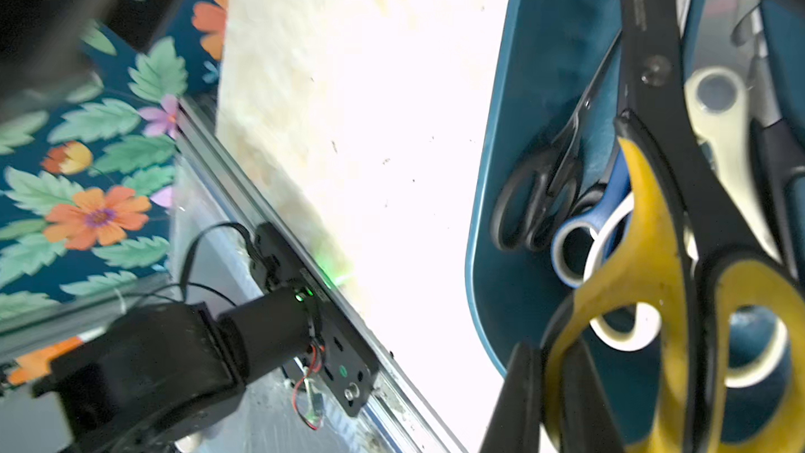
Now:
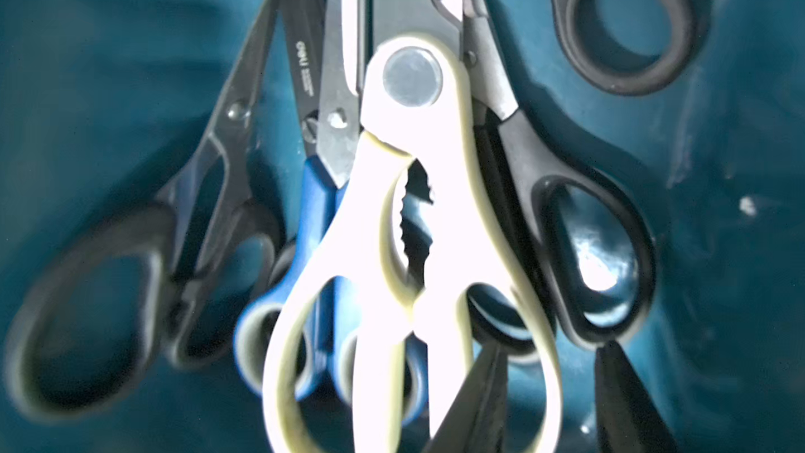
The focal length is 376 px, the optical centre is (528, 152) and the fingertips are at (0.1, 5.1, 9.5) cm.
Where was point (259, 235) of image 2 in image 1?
[573, 180]
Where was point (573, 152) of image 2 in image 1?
out of view
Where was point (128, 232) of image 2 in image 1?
[544, 158]
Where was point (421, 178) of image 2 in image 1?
[705, 156]
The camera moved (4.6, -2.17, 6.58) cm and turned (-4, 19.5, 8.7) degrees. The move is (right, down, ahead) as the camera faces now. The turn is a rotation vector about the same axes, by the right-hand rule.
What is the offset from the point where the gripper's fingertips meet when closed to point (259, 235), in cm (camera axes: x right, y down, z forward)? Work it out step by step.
Match in image 1: (573, 180)
Lens distortion: small
Corrected for the turn = (573, 180) rotated by (4, -19.5, -8.7) degrees = (446, 156)
Disparity in x = 446 - 259 = 187 px
Pixels from centre = 446 - 528 = -82 px
Depth = (focal length · move right - pixels from centre · move ahead) / disparity = (376 · 4.6 - (-82) · 6.58) / 187 = (1729.6 - (-539.56)) / 187 = 2269.16 / 187 = 12.1 cm
Right of the camera ≈ -8.7 cm
Down from the camera ≈ 2.5 cm
Offset = (right, down, depth) - fingertips = (-8.7, 2.5, 12.1) - (0.1, 5.1, 9.5) = (-8.8, -2.6, 2.6) cm
Between the fingers? no
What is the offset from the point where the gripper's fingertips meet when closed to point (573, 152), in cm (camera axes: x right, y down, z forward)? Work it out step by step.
Match in image 1: out of view, so can't triangulate
Depth ≈ 10.9 cm
Right of the camera = (x - centre x) · depth / focal length = (573 - 528) · 10.9 / 376 = 1.3 cm
Down from the camera = (y - centre y) · depth / focal length = (152 - 152) · 10.9 / 376 = 0.0 cm
Offset = (right, down, depth) - fingertips = (1.3, 0.0, 10.9) - (0.1, 5.1, 9.5) = (1.2, -5.1, 1.4) cm
Between the fingers? no
